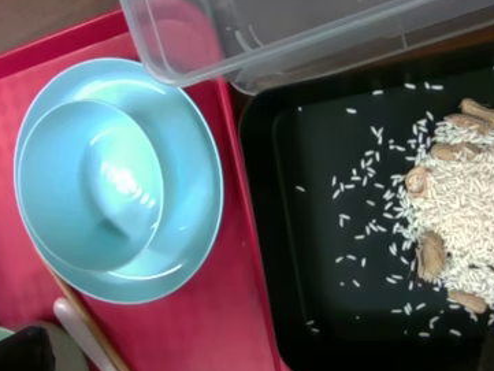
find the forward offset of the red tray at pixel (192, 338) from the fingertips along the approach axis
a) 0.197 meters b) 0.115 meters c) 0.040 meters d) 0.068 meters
a
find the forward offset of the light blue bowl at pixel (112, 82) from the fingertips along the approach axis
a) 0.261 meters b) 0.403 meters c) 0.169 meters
a
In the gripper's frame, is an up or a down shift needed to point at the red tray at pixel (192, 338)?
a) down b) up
a
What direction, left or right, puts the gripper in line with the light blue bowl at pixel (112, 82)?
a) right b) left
b
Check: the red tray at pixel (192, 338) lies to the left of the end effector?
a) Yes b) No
a
